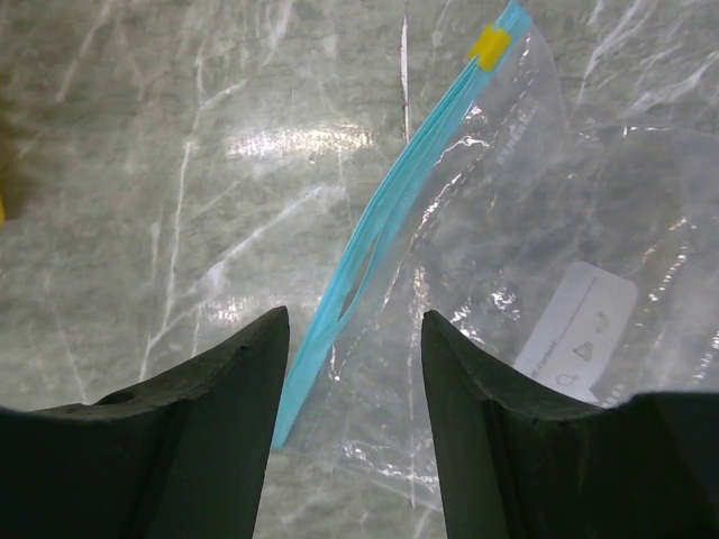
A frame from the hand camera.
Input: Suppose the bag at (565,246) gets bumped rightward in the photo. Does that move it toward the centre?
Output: no
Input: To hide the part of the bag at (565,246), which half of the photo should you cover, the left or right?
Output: right
